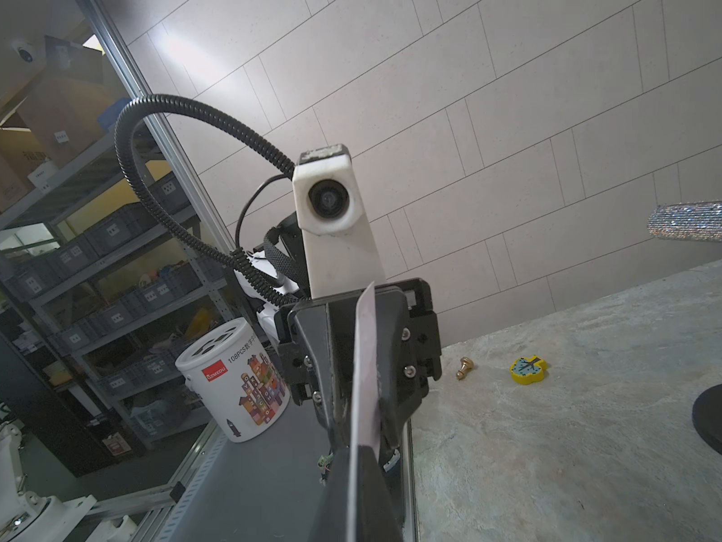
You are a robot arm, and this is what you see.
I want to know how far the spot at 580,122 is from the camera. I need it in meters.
0.583

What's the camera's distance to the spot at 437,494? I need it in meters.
0.405

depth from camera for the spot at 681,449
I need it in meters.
0.339

